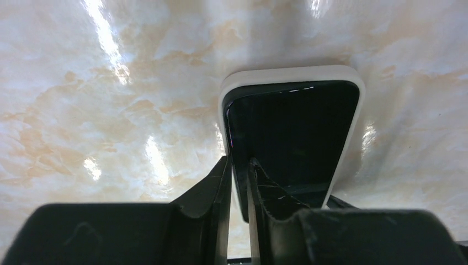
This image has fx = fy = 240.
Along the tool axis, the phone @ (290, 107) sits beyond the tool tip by 0.4 inches.
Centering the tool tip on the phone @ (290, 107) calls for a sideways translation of 1.1 inches right.
